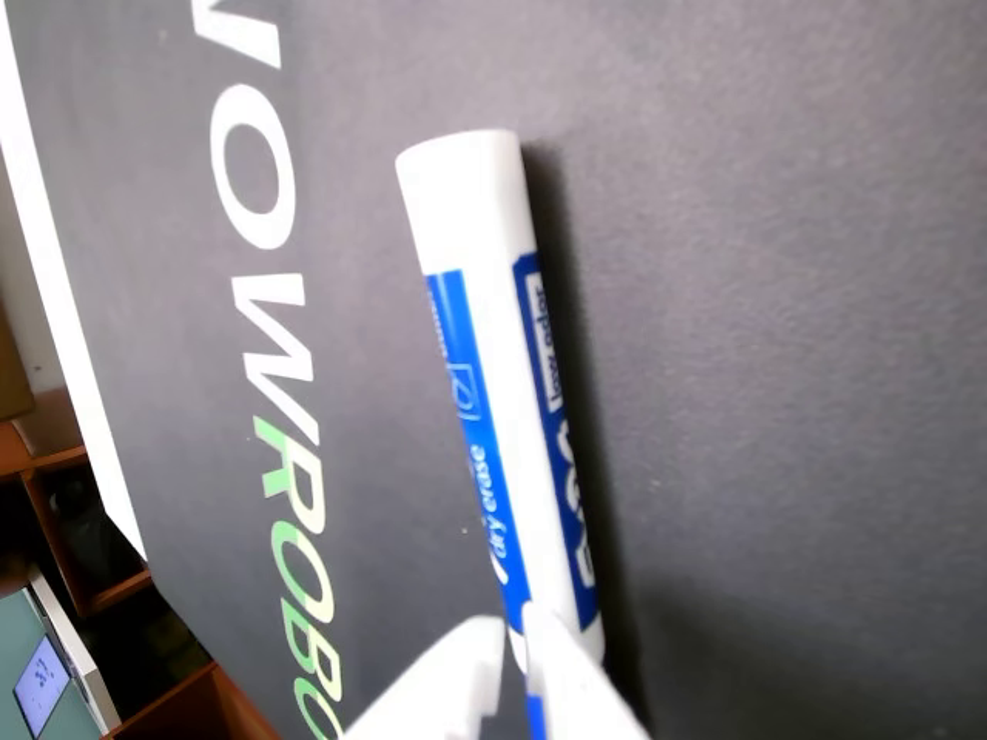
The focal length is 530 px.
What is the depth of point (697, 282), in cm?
7.3
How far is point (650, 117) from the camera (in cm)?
7.1
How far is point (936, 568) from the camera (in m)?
0.065
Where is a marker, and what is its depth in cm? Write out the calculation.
Pixel: (464, 188)
Opposite edges: (454, 134), (536, 601)
Apparent size = √((536 − 454)² + (601 − 134)²) = 474 px
Actual size ≈ 7.4 cm
Distance from the camera = focal length × actual size ÷ apparent size = 530 × 7.4 ÷ 474 = 8.3 cm
